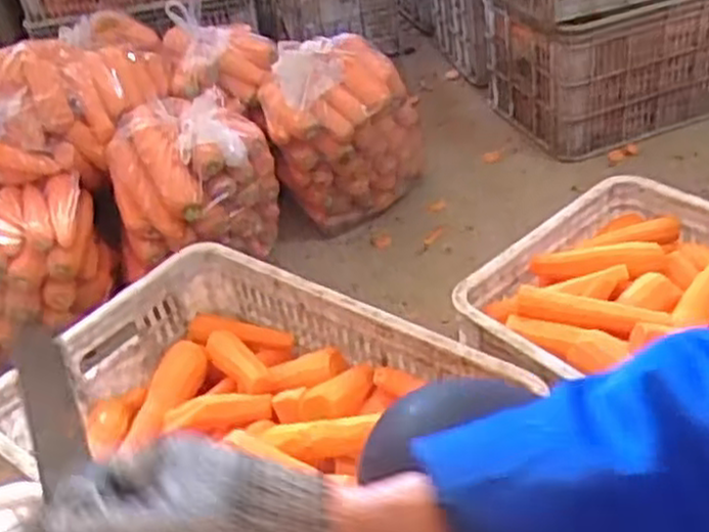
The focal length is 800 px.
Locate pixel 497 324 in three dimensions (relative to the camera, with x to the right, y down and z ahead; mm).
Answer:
(149, 61, 834)

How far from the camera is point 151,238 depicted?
4.313ft

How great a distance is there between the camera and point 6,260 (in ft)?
4.118

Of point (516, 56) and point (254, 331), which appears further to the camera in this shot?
point (516, 56)

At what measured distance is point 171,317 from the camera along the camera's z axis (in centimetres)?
105.4

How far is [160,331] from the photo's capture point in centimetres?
104.0

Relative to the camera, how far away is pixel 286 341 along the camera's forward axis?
1018 mm

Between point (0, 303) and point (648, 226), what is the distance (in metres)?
0.959

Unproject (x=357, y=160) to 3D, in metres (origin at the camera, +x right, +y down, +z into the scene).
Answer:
(0.006, -0.190, 1.435)

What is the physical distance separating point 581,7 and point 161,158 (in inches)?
31.43

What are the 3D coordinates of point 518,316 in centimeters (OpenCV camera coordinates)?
(17.5, 5.4, 85.6)

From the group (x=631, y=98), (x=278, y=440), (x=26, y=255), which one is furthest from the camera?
(x=631, y=98)

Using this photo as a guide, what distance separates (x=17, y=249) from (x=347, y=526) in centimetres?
108.8

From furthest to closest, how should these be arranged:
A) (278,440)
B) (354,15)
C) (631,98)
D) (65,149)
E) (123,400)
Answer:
(354,15) → (631,98) → (65,149) → (123,400) → (278,440)

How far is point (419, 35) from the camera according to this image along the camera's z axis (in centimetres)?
241.9

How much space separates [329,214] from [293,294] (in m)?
0.514

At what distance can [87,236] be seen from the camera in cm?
134.7

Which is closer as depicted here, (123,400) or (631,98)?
(123,400)

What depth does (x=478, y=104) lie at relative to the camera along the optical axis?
6.362 ft

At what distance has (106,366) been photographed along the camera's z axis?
3.289ft

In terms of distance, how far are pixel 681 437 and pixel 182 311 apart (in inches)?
32.77

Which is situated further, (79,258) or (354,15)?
(354,15)

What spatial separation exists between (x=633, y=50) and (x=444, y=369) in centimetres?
97.5
